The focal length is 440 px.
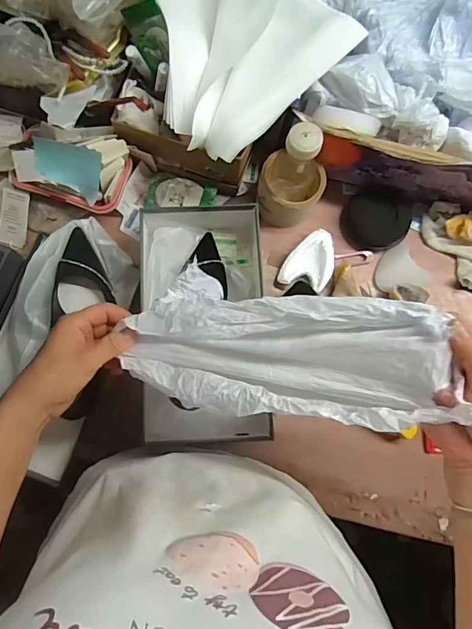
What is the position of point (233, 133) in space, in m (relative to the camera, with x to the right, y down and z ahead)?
(-0.003, -0.225, 0.533)

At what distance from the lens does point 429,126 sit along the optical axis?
0.552 metres

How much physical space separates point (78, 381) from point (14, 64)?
0.434 metres

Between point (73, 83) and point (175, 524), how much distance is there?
1.774 ft

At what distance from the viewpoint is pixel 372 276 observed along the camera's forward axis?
66.7cm

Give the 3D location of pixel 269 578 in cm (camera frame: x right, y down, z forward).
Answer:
(1.9, 15.9, 28.6)

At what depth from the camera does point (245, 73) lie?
531 millimetres

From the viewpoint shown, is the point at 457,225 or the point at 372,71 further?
the point at 457,225

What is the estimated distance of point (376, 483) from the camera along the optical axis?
24.73 inches

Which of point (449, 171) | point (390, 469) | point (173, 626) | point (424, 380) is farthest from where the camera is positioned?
point (390, 469)

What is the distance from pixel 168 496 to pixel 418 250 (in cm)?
50.8

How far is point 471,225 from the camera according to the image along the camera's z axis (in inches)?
25.24

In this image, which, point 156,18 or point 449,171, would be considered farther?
point 449,171

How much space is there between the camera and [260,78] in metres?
0.529

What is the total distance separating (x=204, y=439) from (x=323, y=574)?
29.2cm

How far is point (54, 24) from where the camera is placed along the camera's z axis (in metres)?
0.599

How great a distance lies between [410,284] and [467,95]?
0.827ft

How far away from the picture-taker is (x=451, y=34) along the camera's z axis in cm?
56.7

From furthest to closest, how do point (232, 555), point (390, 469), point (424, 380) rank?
point (390, 469) → point (424, 380) → point (232, 555)

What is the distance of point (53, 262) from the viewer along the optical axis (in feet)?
1.892

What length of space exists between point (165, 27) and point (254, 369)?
0.423m

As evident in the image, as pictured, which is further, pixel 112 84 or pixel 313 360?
pixel 112 84

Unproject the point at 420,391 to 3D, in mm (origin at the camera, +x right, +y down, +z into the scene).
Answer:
(139, 57, 354)
